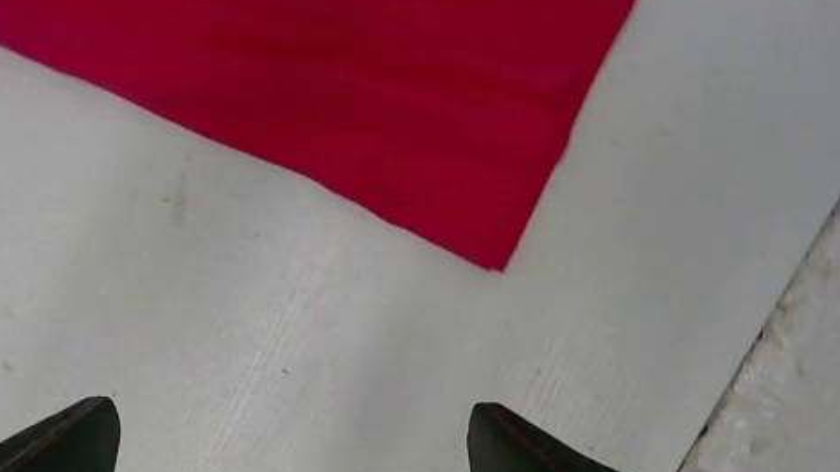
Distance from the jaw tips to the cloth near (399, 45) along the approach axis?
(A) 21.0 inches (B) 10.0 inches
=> B
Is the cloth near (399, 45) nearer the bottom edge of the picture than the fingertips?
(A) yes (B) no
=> B
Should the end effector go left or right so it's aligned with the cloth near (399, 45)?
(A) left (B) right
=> B
